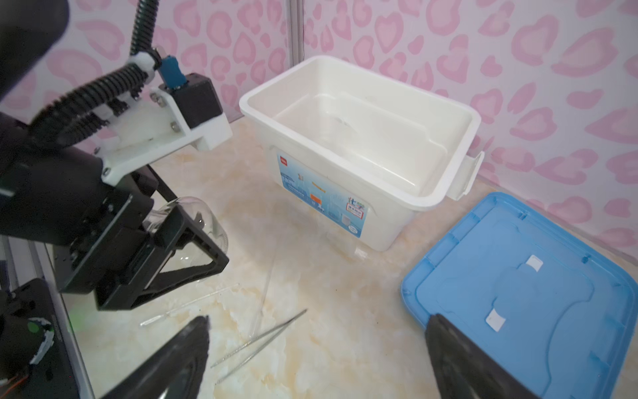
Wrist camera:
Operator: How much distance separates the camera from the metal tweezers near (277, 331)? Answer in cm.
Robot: 32.2 cm.
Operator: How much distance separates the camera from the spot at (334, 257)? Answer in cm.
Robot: 39.0 cm.
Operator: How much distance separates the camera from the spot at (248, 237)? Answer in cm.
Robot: 40.8 cm.
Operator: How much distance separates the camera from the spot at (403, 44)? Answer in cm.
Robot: 50.6 cm.
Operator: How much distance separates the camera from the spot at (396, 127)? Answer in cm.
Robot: 43.9 cm.
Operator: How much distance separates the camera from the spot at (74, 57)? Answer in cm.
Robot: 40.8 cm.
